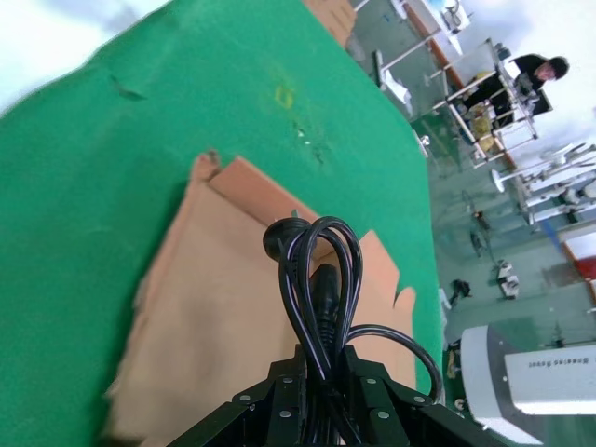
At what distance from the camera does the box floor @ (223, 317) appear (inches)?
13.5

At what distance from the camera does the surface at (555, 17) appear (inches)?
152.7

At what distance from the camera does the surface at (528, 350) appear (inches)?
134.6

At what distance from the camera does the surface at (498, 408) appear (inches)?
73.0

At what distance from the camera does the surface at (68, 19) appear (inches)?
13.3

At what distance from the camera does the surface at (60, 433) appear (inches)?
9.0

